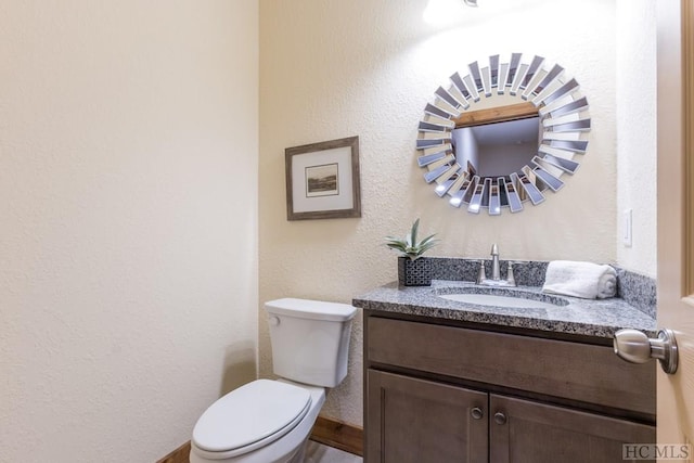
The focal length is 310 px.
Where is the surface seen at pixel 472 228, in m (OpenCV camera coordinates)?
(0.54, -0.01, 1.35)

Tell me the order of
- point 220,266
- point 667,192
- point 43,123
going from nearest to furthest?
point 667,192, point 43,123, point 220,266

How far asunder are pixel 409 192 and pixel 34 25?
144cm

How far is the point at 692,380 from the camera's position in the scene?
41 centimetres

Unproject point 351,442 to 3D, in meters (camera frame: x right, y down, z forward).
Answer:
(0.02, 1.04, 1.55)

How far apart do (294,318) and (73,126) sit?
43.1 inches

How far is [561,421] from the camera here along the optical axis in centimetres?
79

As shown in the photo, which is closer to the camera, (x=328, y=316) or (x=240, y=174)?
(x=328, y=316)

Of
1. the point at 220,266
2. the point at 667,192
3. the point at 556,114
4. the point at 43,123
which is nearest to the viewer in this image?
the point at 667,192

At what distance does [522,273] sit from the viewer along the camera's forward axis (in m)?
1.24

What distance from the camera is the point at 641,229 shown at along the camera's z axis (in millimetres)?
927

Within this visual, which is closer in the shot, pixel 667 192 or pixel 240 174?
pixel 667 192

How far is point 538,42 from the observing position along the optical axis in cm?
124

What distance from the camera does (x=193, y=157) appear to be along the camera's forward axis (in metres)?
1.48

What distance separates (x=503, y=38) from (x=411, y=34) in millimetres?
409

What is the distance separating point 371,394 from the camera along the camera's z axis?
3.40ft

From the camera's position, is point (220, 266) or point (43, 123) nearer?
point (43, 123)

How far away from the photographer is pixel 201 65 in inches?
60.2

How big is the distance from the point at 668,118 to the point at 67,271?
1.58 meters

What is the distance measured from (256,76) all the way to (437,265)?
1.50m

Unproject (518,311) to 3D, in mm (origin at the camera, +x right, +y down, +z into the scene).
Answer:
(474, 221, 864)

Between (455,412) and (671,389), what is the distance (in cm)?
56

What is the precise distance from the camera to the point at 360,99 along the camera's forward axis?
158 centimetres
